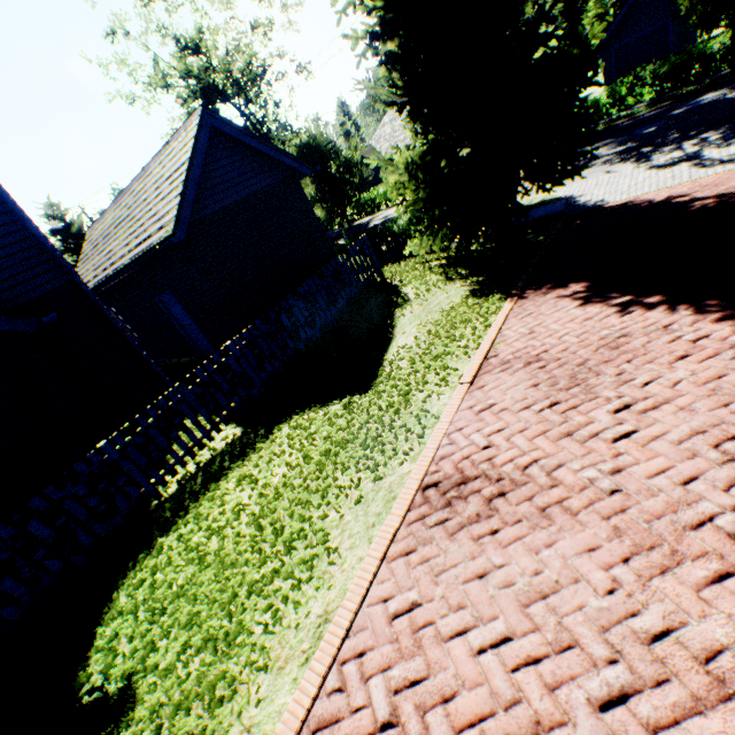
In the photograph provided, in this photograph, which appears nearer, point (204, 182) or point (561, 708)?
point (561, 708)

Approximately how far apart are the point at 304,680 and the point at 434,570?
1.35 meters

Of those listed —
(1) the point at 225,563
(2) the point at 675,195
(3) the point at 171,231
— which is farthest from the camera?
(2) the point at 675,195

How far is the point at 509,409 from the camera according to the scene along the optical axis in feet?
15.3

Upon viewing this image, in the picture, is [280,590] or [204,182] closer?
[280,590]

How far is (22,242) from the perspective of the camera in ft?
23.7

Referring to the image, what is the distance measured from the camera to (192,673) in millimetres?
3424

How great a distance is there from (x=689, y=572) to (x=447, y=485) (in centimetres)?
203

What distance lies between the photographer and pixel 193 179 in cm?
932

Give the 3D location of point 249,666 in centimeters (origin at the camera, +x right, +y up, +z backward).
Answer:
(-103, -262, -322)

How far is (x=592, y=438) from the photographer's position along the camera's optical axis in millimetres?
3768

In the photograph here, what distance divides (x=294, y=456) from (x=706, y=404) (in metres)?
5.04

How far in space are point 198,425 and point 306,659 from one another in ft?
15.2

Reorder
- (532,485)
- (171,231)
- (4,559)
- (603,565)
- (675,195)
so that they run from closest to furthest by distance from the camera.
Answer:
(603,565) < (532,485) < (4,559) < (171,231) < (675,195)

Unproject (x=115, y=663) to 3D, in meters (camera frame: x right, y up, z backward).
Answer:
(-2.55, -3.00, -3.72)

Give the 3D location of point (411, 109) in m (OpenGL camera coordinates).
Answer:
(1.20, 6.99, -9.96)

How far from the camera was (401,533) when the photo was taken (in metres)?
3.78

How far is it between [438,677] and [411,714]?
0.28m

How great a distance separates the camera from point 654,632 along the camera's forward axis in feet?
7.72

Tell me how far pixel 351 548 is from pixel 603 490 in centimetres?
248

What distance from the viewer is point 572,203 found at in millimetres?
12805

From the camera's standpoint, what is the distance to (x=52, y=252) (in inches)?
295
